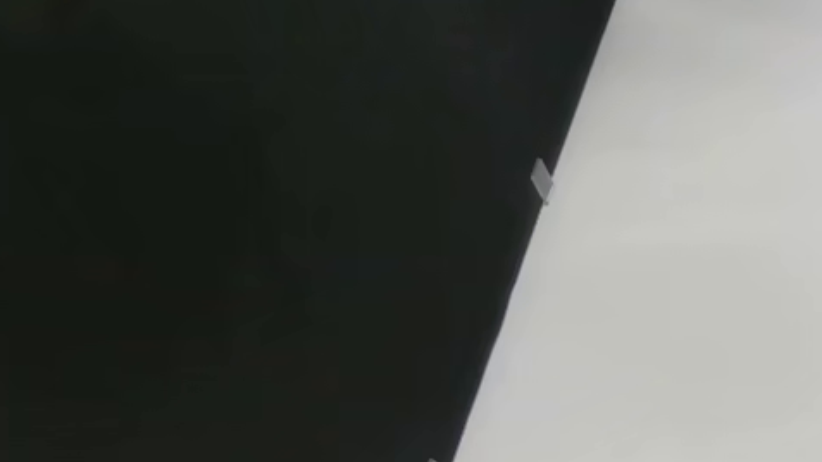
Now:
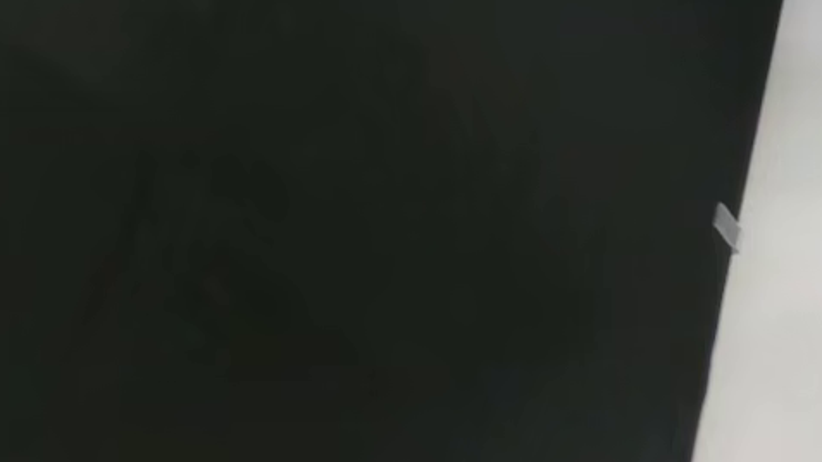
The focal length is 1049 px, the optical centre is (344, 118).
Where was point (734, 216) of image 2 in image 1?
[549, 171]
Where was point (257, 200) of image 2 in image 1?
[120, 119]
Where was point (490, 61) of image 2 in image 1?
[355, 6]
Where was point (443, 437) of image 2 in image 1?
[264, 350]
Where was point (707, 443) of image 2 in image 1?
[495, 371]
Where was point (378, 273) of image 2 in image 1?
[225, 197]
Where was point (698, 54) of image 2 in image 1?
[542, 19]
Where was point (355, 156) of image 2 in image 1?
[218, 85]
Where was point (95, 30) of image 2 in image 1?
out of view
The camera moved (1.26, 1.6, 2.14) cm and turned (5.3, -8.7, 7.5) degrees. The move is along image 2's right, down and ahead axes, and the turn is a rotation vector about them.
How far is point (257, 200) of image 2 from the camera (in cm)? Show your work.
In image 1: (120, 119)
Lens distortion: small
Without the rotation = (120, 119) rotated by (-5.3, 8.7, -7.5) degrees = (290, 234)
Shift in y = 234 − 200 = 34 px
Pixels from centre = 234 − 118 = 116 px
Depth = (focal length × move down − pixels from centre × move ahead) / shift = (1049 × 1.6 − 116 × 2.14) / 34 = (1678.4 − 248.24) / 34 = 1430.16 / 34 = 42.1 cm
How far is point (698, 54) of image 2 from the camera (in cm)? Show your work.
In image 1: (542, 19)
Lens distortion: small
Without the rotation = (542, 19) rotated by (-5.3, 8.7, -7.5) degrees = (702, 78)
Shift in y = 78 − 54 = 24 px
Pixels from centre = 78 − 118 = -40 px
Depth = (focal length × move down − pixels from centre × move ahead) / shift = (1049 × 1.6 − (-40) × 2.14) / 24 = (1678.4 − (-85.6)) / 24 = 1764 / 24 = 73.5 cm
